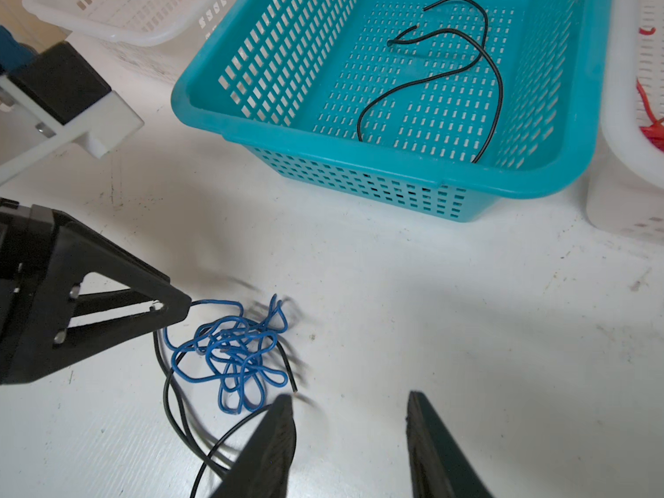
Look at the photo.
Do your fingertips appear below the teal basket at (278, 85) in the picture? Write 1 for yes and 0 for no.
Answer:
1.
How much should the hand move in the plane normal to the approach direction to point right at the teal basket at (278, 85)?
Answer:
6.7 cm left and 8.8 cm up.
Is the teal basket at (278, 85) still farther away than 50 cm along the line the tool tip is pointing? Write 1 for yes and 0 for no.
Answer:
0
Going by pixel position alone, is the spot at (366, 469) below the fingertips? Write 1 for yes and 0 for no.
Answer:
1.
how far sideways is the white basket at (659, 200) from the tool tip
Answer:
17.0 cm right.
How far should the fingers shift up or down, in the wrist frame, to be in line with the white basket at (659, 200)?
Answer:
3.5 cm up.
